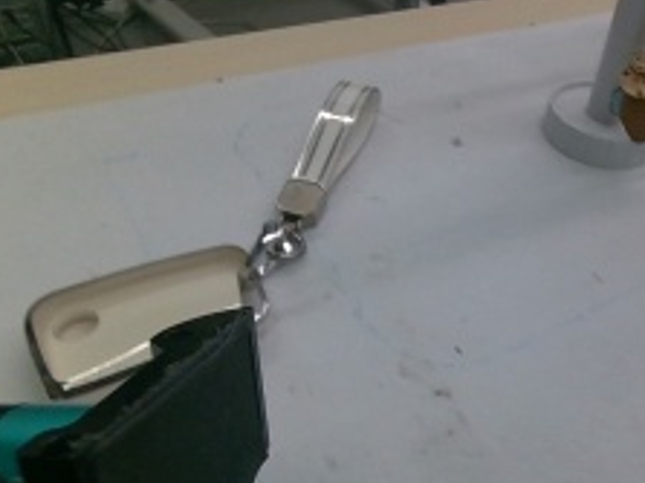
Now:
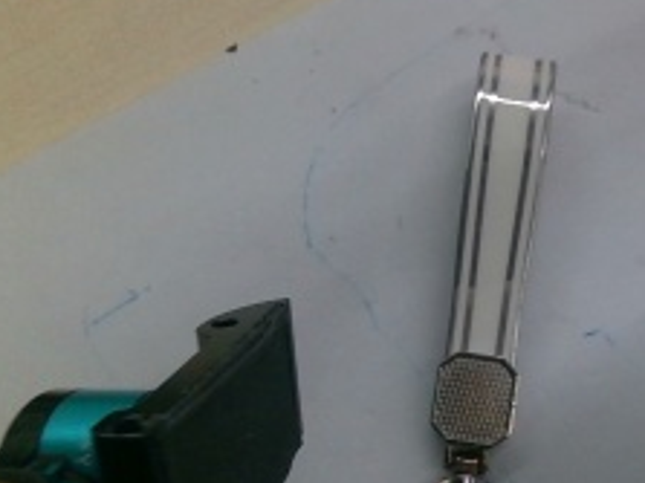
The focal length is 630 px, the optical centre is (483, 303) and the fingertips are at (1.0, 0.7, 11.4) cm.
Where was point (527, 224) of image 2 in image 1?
[342, 143]
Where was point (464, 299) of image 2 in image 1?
[304, 164]
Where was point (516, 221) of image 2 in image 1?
[336, 140]
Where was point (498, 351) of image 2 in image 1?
[318, 181]
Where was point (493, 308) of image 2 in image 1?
[318, 167]
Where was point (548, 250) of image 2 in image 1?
[361, 169]
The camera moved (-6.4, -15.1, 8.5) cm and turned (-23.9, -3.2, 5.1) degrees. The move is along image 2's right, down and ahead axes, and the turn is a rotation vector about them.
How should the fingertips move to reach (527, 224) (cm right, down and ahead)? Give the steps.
In image 1: (342, 143)
Lens distortion: small
Without the rotation = (342, 143) rotated by (23.9, 3.2, -5.1) degrees = (322, -170)
Shift in y = -170 − 224 = -394 px
Pixels from centre = -170 − 303 = -473 px
Depth = (focal length × move down − pixels from centre × move ahead) ÷ shift = (630 × (-15.1) − (-473) × 8.5) ÷ (-394) = (-9513 − (-4020.5)) ÷ (-394) = -5492.5 ÷ (-394) = 13.9 cm
Right of the camera = (x − centre x) × depth ÷ focal length = (527 − 483) × 13.9 ÷ 630 = 1.0 cm
Down from the camera = (y − centre y) × depth ÷ focal length = (224 − 303) × 13.9 ÷ 630 = -1.7 cm
Offset = (right, down, depth) − fingertips = (1.0, -1.7, 13.9) − (1.0, 0.7, 11.4) = (0.0, -2.4, 2.5) cm
Would closing now pinch that exact spot? no
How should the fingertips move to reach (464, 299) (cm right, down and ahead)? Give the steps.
In image 1: (304, 164)
Lens distortion: small
Without the rotation = (304, 164) rotated by (23.9, 3.2, -5.1) degrees = (283, -134)
Shift in y = -134 − 299 = -433 px
Pixels from centre = -134 − 303 = -437 px
Depth = (focal length × move down − pixels from centre × move ahead) ÷ shift = (630 × (-15.1) − (-437) × 8.5) ÷ (-433) = (-9513 − (-3714.5)) ÷ (-433) = -5798.5 ÷ (-433) = 13.4 cm
Right of the camera = (x − centre x) × depth ÷ focal length = (464 − 483) × 13.4 ÷ 630 = -0.4 cm
Down from the camera = (y − centre y) × depth ÷ focal length = (299 − 303) × 13.4 ÷ 630 = -0.1 cm
Offset = (right, down, depth) − fingertips = (-0.4, -0.1, 13.4) − (1.0, 0.7, 11.4) = (-1.4, -0.8, 2.0) cm
Would closing now pinch that exact spot? no
